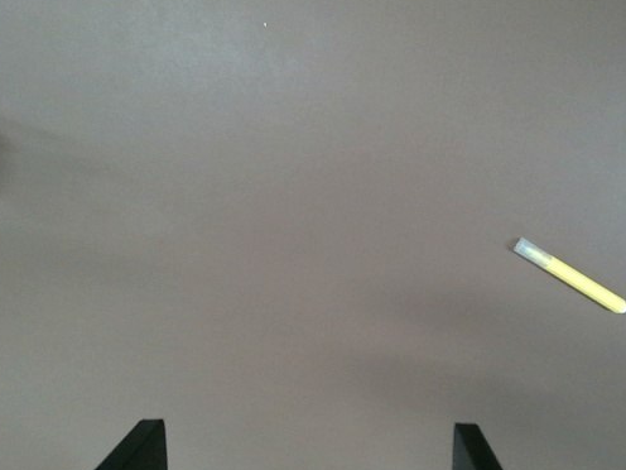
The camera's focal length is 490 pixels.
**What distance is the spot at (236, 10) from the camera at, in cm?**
Around 47.6 centimeters.

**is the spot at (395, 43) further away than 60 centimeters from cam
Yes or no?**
No.

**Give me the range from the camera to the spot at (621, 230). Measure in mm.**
Around 467 millimeters.

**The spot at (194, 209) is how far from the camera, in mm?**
Around 511 millimeters.

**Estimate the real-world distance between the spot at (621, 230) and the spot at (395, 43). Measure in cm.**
Around 29.0 centimeters.

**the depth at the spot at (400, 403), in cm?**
Around 52.2 centimeters.

